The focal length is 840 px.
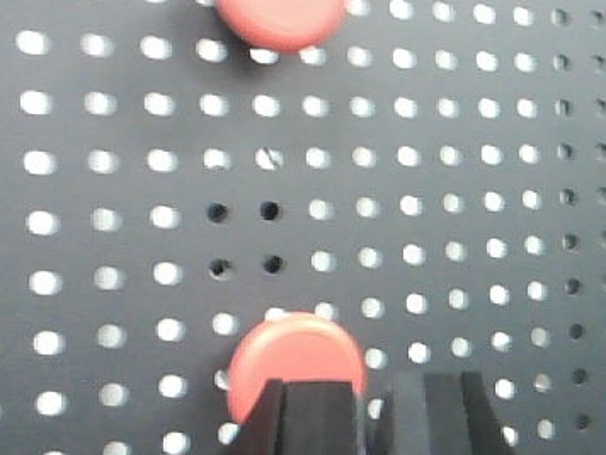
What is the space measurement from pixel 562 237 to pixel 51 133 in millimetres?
173

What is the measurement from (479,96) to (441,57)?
0.019 metres

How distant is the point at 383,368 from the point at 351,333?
0.052 feet

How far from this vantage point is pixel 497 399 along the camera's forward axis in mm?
281

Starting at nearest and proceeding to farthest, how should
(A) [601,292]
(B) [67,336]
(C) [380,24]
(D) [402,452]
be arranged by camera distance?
(D) [402,452] → (B) [67,336] → (C) [380,24] → (A) [601,292]

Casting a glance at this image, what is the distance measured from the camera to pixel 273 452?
9.7 centimetres

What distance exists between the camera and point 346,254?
0.859 feet

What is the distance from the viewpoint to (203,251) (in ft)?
0.809

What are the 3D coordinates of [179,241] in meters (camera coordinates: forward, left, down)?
(0.244, 0.035, 0.004)

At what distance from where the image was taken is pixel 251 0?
0.231m

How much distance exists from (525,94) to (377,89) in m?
0.057

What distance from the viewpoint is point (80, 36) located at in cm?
23.6

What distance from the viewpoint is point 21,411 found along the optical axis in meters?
0.230

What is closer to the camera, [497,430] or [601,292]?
[497,430]

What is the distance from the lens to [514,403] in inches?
11.18

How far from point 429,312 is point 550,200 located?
0.062m

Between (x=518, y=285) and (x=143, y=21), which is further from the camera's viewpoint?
(x=518, y=285)

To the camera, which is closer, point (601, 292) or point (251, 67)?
point (251, 67)

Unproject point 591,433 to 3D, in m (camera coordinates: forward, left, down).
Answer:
(0.296, -0.104, 0.074)

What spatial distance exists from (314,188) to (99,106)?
67 mm

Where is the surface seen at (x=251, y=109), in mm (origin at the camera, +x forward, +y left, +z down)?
(252, 15, -35)

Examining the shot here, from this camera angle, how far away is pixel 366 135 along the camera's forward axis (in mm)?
265

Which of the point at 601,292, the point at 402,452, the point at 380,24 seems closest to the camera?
the point at 402,452
